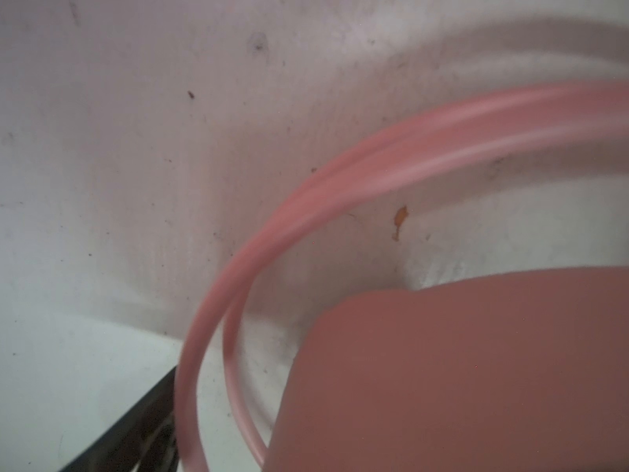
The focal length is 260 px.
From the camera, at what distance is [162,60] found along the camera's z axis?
0.242ft

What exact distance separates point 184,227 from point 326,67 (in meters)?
0.07

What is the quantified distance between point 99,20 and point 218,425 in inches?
5.98

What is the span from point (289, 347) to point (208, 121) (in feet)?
0.27

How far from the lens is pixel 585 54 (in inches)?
2.70

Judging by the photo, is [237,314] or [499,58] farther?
[237,314]

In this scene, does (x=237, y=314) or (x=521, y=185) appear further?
(x=237, y=314)

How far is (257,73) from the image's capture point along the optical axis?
74mm

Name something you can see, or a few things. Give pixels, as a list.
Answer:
- pink earcup [475, 367]

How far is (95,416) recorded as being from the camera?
0.13 meters

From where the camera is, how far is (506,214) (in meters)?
0.08

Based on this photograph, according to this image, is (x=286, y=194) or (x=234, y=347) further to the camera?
(x=234, y=347)

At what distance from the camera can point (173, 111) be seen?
0.256 ft

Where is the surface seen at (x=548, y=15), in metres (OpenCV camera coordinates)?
(0.057, -0.050, 0.066)

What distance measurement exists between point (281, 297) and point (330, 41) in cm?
7.7

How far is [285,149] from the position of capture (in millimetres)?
80

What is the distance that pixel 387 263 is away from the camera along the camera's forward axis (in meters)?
0.09

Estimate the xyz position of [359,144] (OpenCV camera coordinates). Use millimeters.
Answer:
(13, -25, 78)
